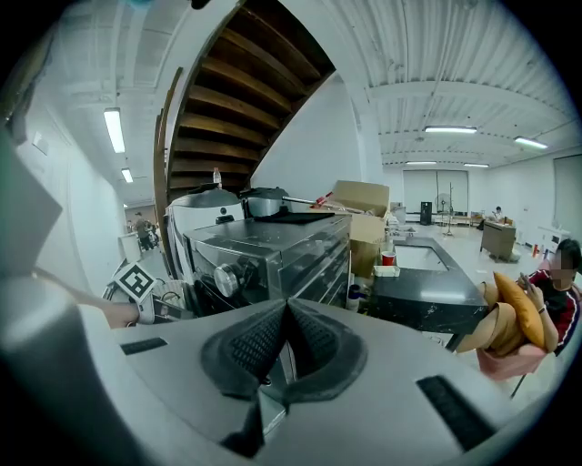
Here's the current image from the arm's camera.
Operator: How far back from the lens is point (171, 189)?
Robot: 1.43 m
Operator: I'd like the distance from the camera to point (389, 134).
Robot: 2.57 m
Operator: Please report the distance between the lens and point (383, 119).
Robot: 2.05 m
